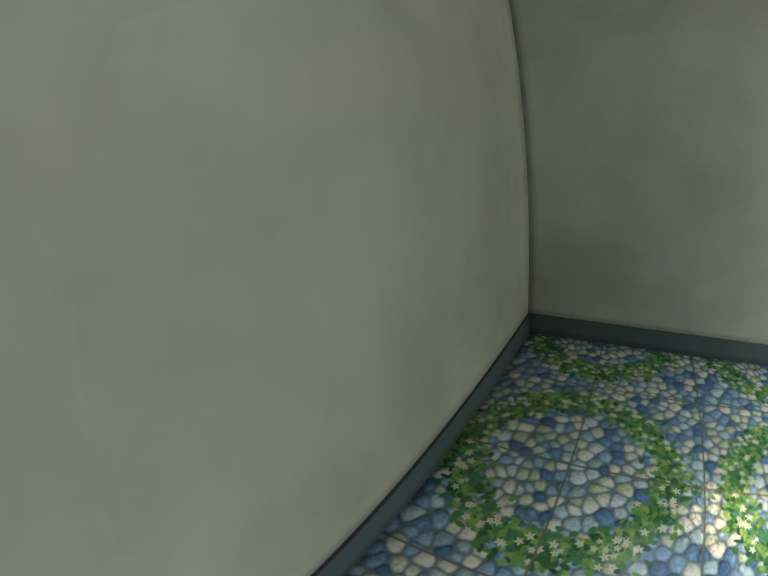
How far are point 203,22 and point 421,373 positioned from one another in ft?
2.558

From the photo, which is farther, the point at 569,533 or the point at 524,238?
the point at 524,238

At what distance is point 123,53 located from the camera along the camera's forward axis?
285 millimetres

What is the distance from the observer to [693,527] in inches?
23.36

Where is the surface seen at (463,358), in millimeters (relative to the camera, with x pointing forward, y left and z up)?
(1068, -222, -197)

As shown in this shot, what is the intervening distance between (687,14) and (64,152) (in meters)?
1.708

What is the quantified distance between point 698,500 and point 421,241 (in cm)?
96.0

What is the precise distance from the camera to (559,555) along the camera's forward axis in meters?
0.653

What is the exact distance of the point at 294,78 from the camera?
478 millimetres

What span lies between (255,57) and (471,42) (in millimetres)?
767

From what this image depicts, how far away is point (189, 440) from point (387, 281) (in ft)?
1.436

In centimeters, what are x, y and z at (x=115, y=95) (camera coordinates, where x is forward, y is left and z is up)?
(29.2, 26.5, 19.0)

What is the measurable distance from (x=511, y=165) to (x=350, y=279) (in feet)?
2.979

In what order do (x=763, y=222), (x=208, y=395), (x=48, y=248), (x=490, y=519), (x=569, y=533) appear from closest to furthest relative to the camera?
(x=48, y=248) < (x=208, y=395) < (x=569, y=533) < (x=490, y=519) < (x=763, y=222)

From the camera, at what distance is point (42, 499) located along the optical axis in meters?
0.249

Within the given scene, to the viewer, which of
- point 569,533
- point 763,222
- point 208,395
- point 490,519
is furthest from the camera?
point 763,222

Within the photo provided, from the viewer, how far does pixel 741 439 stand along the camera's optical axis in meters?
0.773

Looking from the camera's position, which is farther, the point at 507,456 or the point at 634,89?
the point at 634,89

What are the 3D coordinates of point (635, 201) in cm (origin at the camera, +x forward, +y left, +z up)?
(123.0, -93.5, 32.2)

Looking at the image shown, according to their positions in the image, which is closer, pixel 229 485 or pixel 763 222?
pixel 229 485

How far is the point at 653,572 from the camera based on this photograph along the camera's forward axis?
53.3 cm

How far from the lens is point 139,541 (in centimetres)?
34.1

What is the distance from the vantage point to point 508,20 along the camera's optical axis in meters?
1.202
